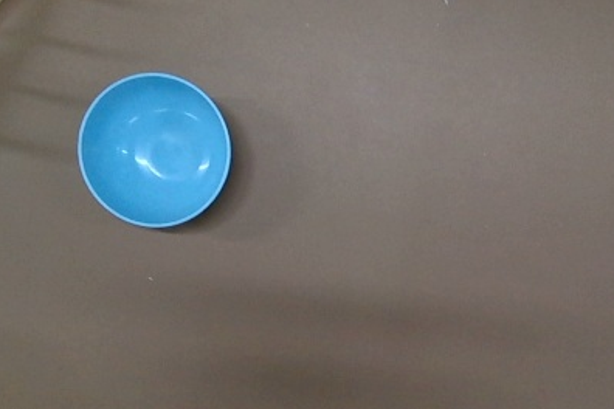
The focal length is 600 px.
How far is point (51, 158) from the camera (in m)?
0.57
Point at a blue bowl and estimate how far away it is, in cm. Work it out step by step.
Position in the image: (152, 132)
Edge pixels: (99, 95), (209, 205)
Apparent span = √((209 − 99)² + (205 − 95)²) = 156 px
Physical span ≈ 13.3 cm
Distance from the camera = focal length × physical span ÷ apparent span = 600 × 13.3 ÷ 156 = 51.2 cm
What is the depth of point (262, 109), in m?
0.57
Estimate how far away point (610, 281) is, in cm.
57.9
